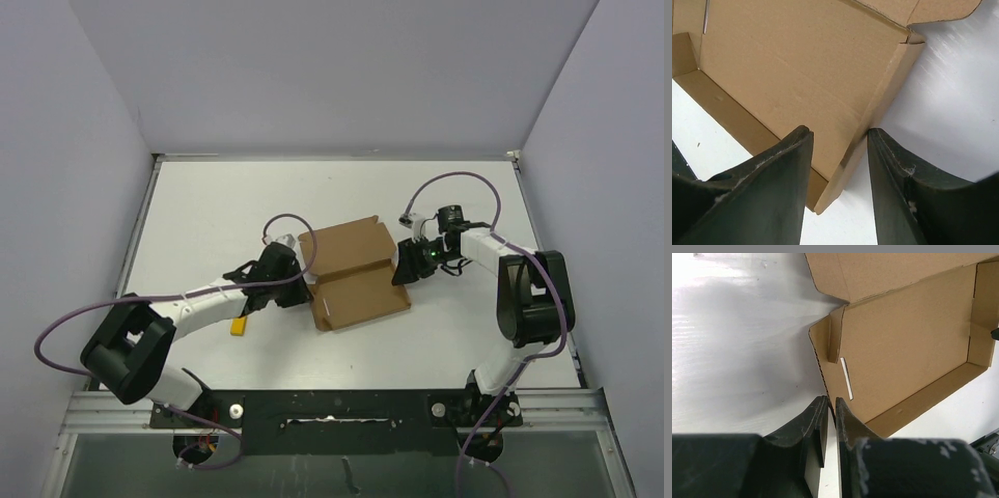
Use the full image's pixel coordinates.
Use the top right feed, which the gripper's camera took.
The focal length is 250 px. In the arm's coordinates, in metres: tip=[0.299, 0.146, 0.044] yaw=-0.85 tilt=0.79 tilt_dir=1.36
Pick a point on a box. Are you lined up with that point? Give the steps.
Box: at (786, 56)
Spot straight below the gripper: (859, 119)
Gap right in the image ≈ -0.065 m
Gap up in the image ≈ 0.038 m
Image right, in the arm's axes = (cos(yaw), sin(yaw)) = (cos(-0.85), sin(-0.85)) = (0.660, -0.751)
Image up, in the arm's axes = (-sin(yaw), cos(yaw)) = (0.751, 0.660)
Move = gap right × image right + gap up × image up = -0.065 × (0.660, -0.751) + 0.038 × (0.751, 0.660) = (-0.014, 0.074) m
Goal = tip + move = (0.299, 0.146) + (-0.014, 0.074) = (0.285, 0.220) m
Length of the move = √((-0.014)² + 0.074²) = 0.075 m
Lined up (within 0.02 m)? 0.075 ≥ 0.02, so no
